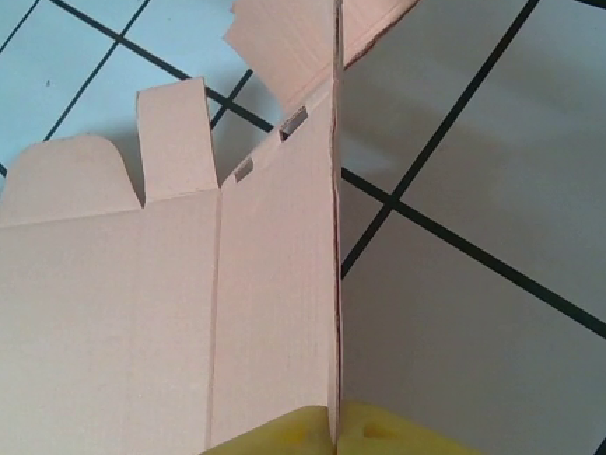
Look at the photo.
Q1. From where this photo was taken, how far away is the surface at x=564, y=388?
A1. 15.9 cm

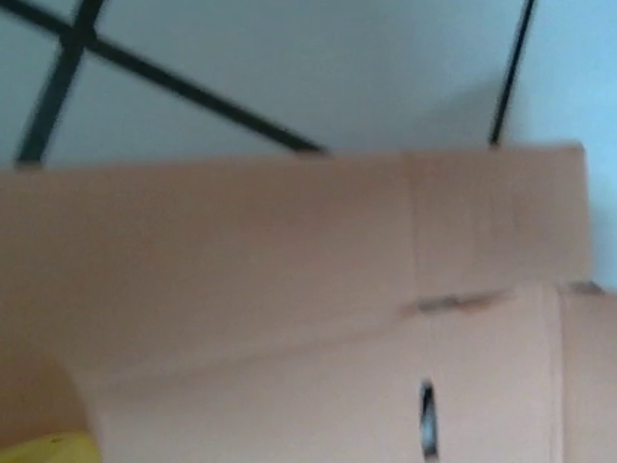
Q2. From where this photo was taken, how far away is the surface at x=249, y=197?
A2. 12.2 cm

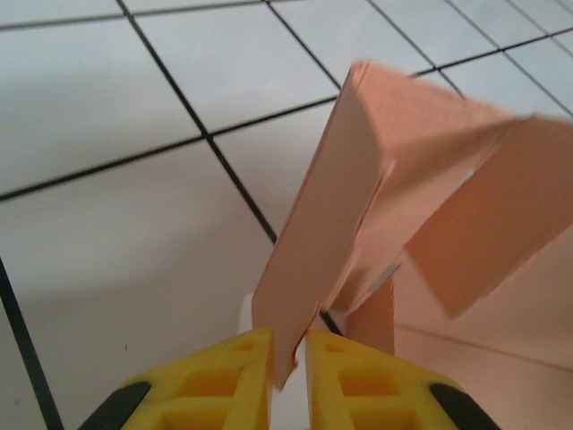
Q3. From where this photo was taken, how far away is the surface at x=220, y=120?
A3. 19.0 cm

